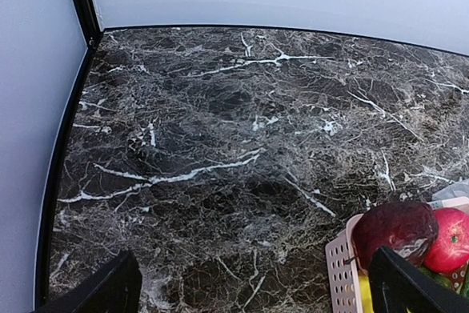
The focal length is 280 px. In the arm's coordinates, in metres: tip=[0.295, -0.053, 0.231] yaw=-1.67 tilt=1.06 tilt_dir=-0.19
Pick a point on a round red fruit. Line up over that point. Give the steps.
Round red fruit: at (456, 244)
Where the gripper would land: (222, 285)
Gap right in the image: about 0.229 m
Gap up in the image: about 0.009 m
Image right, in the arm's axes = (cos(yaw), sin(yaw)) = (cos(-1.67), sin(-1.67)) = (-0.099, -0.995)
Image up, in the arm's axes = (-sin(yaw), cos(yaw)) = (0.995, -0.099)
Move = gap right * image right + gap up * image up = 0.229 * (-0.099, -0.995) + 0.009 * (0.995, -0.099) = (-0.014, -0.229) m
New position = tip + move = (0.295, -0.053) + (-0.014, -0.229) = (0.281, -0.282) m
Length of the move = sqrt((-0.014)^2 + (-0.229)^2) = 0.229 m
Lined up to begin with (within 0.02 m)? 0.229 >= 0.02, so no
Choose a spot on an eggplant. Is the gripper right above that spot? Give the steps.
Eggplant: at (404, 226)
Where the gripper would land: (222, 285)
Gap right in the image: about 0.140 m
Gap up in the image: about 0.031 m
Image right, in the arm's axes = (cos(yaw), sin(yaw)) = (cos(-1.67), sin(-1.67)) = (-0.099, -0.995)
Image up, in the arm's axes = (-sin(yaw), cos(yaw)) = (0.995, -0.099)
Move = gap right * image right + gap up * image up = 0.140 * (-0.099, -0.995) + 0.031 * (0.995, -0.099) = (0.017, -0.142) m
New position = tip + move = (0.295, -0.053) + (0.017, -0.142) = (0.312, -0.195) m
Length of the move = sqrt(0.017^2 + (-0.142)^2) = 0.143 m
Lined up (within 0.02 m)? 0.143 >= 0.02, so no
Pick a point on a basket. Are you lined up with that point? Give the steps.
Basket: at (344, 282)
Where the gripper would land: (222, 285)
Gap right in the image: about 0.121 m
Gap up in the image: about -0.005 m
Image right, in the arm's axes = (cos(yaw), sin(yaw)) = (cos(-1.67), sin(-1.67)) = (-0.099, -0.995)
Image up, in the arm's axes = (-sin(yaw), cos(yaw)) = (0.995, -0.099)
Move = gap right * image right + gap up * image up = 0.121 * (-0.099, -0.995) + (-0.005) * (0.995, -0.099) = (-0.017, -0.120) m
New position = tip + move = (0.295, -0.053) + (-0.017, -0.120) = (0.278, -0.173) m
Length of the move = sqrt((-0.017)^2 + (-0.120)^2) = 0.121 m
Lined up (within 0.02 m)? 0.121 >= 0.02, so no
